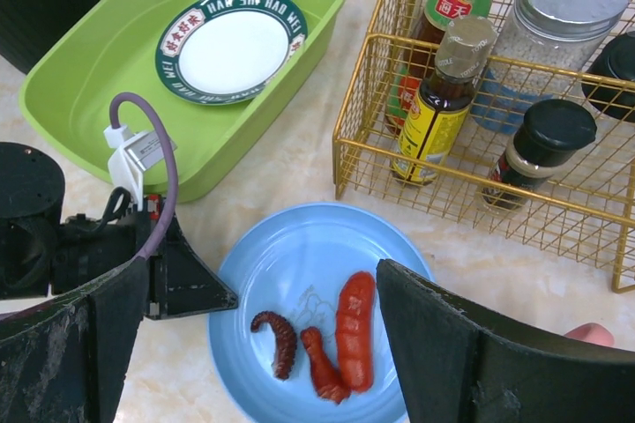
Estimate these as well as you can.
(1) To widen the gripper's gap from the small black-capped jar near (x=557, y=129), is a move to the left or to the right needed?
Solution: left
(2) The blue plate near (x=321, y=241) stays where it is. Does the small black-capped jar near (x=557, y=129) need to be moved left or right to reach it?
Solution: left
(3) is the blue plate near (x=321, y=241) farther from the camera than the small black-capped jar near (x=557, y=129) or closer? one word please
Solution: farther
